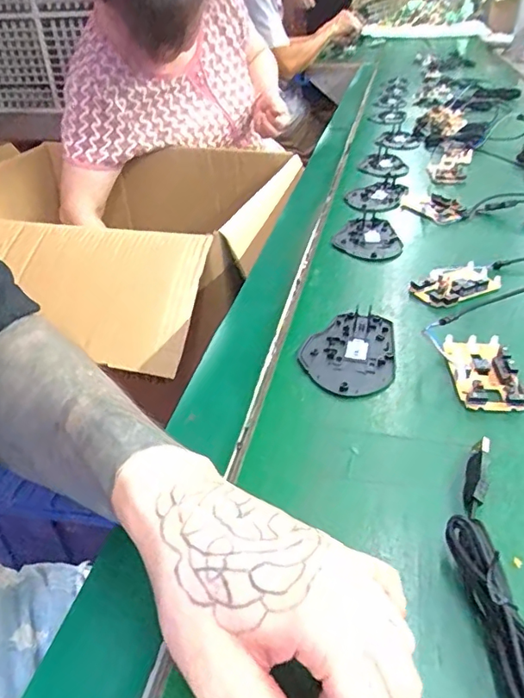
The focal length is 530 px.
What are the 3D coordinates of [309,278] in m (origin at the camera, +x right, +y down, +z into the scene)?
(0.049, -0.072, 0.545)

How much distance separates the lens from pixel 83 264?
67.4 centimetres

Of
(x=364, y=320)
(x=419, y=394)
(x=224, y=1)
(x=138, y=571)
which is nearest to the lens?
(x=138, y=571)

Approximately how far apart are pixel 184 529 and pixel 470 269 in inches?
16.93

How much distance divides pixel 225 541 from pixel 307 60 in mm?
2266

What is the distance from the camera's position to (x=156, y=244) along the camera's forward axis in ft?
2.106

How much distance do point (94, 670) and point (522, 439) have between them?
284 mm

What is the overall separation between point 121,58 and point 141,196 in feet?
0.798

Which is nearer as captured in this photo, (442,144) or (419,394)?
(419,394)

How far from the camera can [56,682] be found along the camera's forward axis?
23.3 centimetres

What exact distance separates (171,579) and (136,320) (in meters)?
0.498

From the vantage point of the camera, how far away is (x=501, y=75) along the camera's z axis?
1967 mm

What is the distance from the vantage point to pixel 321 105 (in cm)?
214.3

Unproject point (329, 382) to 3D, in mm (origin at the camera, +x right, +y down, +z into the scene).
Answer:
(51, 25, 397)

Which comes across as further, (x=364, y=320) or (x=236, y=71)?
(x=236, y=71)

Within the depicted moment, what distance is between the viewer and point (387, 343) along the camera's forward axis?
43.5 centimetres

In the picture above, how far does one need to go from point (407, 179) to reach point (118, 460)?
27.09 inches

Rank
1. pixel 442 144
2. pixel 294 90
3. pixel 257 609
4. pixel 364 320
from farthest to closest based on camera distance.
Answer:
pixel 294 90
pixel 442 144
pixel 364 320
pixel 257 609

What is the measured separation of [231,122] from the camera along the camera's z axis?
1.063 meters

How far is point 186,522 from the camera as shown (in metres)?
0.207

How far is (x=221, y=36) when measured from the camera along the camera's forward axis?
1.049m

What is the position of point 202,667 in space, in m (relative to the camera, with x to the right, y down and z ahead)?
(-0.021, 0.111, 0.185)

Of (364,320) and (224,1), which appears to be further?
(224,1)
